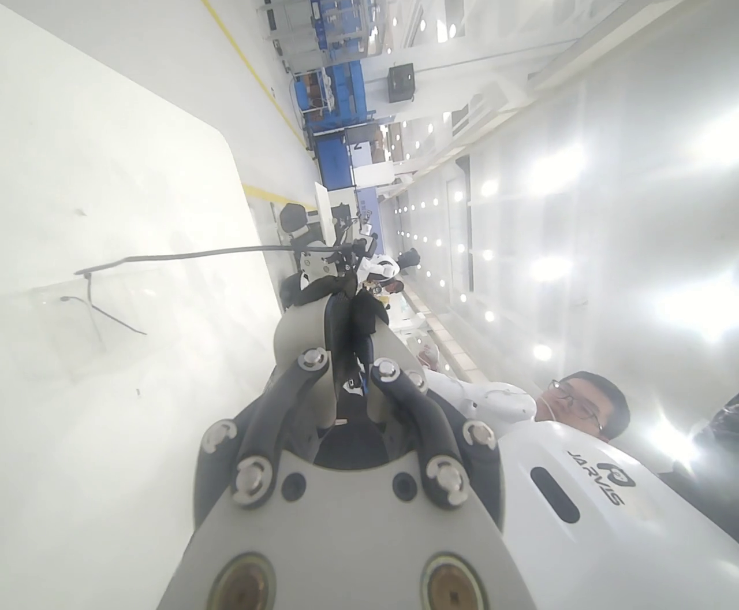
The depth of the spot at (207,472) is 6 centimeters.
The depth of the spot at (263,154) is 304 centimeters.
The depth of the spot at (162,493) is 31 centimeters.
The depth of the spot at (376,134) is 600 centimeters.
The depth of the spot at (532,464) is 37 centimeters.
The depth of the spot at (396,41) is 481 centimeters.
